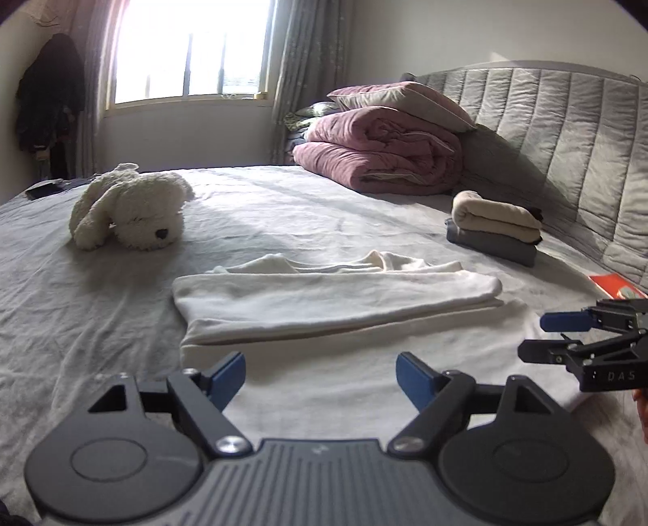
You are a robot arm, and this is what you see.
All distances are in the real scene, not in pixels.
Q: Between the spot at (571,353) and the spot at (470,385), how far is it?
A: The vector from the spot at (470,385) to the spot at (571,353) has a length of 13 cm.
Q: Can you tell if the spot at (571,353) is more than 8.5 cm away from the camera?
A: Yes
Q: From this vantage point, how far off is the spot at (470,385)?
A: The distance from the camera to the spot at (470,385) is 9 cm.
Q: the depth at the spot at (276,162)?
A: The camera depth at the spot at (276,162) is 214 cm.
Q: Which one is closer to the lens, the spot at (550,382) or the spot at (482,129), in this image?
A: Of the spot at (550,382) and the spot at (482,129), the camera is closer to the spot at (550,382).
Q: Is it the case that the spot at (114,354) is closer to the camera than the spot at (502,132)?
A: Yes
